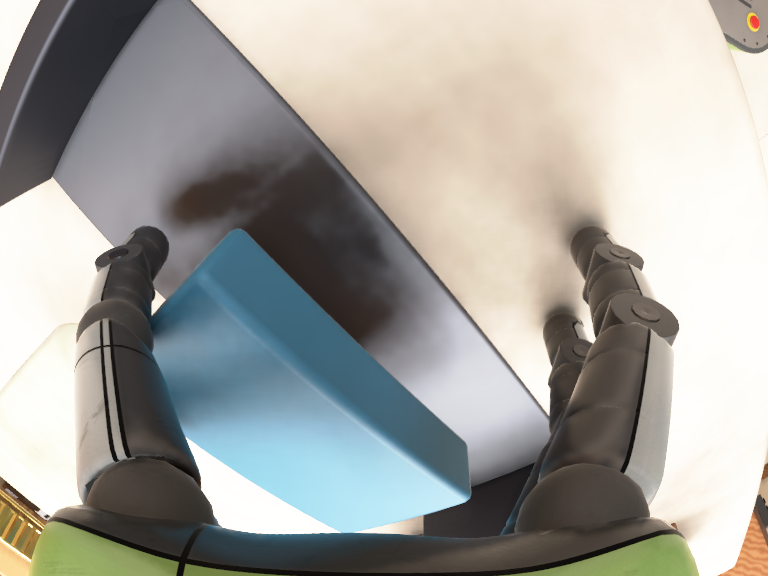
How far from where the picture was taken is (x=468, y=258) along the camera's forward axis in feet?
0.45

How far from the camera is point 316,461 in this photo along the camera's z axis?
10.8 centimetres

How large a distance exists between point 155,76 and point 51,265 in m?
0.12

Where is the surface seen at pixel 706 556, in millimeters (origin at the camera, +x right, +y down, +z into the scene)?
(488, 406, 359)

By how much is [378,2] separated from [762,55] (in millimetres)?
1486

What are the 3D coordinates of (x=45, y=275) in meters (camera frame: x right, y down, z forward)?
(-0.181, -0.007, 0.158)

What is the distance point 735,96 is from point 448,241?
0.414 feet

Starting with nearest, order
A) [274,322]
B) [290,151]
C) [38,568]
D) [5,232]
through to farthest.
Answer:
[38,568]
[274,322]
[290,151]
[5,232]

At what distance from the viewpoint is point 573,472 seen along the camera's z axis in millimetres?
44

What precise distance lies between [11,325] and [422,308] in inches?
10.61

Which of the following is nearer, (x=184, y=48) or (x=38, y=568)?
(x=38, y=568)

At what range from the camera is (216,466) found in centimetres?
23.1

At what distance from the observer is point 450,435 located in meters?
0.13

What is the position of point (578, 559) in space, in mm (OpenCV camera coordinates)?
(19, 26, 29)

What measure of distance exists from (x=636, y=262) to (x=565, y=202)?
36 millimetres

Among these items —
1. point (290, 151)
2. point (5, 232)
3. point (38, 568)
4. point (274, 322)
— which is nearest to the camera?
point (38, 568)

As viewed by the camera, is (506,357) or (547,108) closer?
(547,108)

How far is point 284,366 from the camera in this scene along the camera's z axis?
0.288 feet

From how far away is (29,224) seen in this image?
142 mm

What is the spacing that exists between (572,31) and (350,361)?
0.388 feet

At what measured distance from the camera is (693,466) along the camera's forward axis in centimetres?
21.0

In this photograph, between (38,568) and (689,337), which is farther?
(689,337)

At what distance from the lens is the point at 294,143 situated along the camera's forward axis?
11.8cm
